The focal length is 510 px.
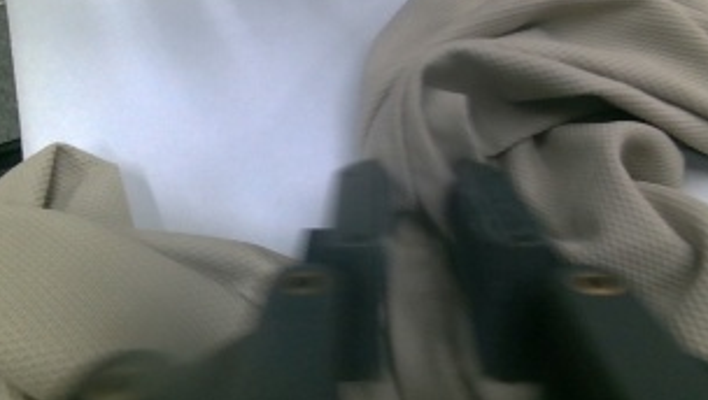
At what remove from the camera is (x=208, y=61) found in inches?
5.24

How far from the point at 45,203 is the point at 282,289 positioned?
56mm

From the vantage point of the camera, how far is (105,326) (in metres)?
0.075

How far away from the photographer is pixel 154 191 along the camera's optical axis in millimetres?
117

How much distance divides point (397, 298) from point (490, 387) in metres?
0.021

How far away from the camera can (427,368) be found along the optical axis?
8.9 centimetres

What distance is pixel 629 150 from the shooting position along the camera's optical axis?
0.334ft

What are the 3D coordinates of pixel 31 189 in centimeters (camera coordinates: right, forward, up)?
(-5.8, 9.3, 0.2)

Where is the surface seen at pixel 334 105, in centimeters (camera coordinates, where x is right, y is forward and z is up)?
(-0.5, 12.5, 2.3)

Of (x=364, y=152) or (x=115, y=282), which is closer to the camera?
(x=115, y=282)

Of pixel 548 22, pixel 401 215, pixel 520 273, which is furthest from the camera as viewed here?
pixel 548 22

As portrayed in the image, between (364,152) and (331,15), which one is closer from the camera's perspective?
(364,152)

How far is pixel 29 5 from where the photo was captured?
0.140m

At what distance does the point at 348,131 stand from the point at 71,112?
70mm

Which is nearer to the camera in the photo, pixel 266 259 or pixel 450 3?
pixel 266 259

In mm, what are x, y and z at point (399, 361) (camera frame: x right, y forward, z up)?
(8, 89, -28)

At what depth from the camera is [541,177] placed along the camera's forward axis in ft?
0.344

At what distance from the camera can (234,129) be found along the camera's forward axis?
0.409 feet

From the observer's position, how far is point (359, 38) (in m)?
0.136

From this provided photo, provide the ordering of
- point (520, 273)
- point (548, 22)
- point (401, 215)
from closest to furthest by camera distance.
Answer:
point (520, 273) < point (401, 215) < point (548, 22)

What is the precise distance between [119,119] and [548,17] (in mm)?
109
